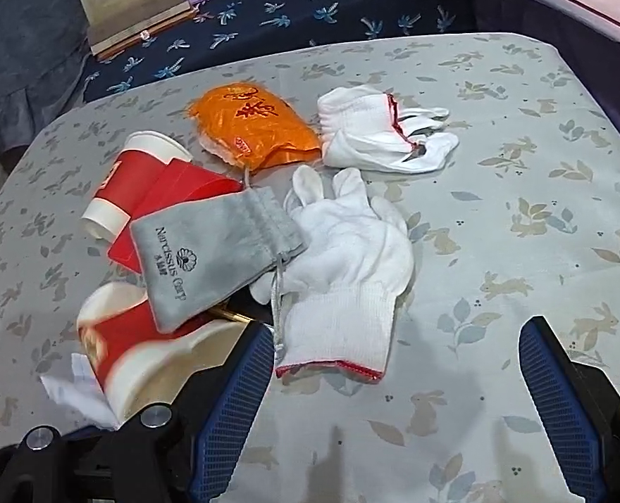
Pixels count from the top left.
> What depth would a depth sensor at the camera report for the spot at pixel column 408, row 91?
About 14.3 in
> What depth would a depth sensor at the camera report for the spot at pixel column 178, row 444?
About 3.1 in
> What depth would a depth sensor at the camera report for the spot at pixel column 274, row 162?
About 13.0 in
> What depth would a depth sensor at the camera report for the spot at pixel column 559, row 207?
About 9.9 in
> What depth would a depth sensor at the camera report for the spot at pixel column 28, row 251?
About 13.9 in
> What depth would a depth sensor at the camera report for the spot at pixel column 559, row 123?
About 11.9 in
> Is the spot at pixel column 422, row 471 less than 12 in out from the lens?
Yes
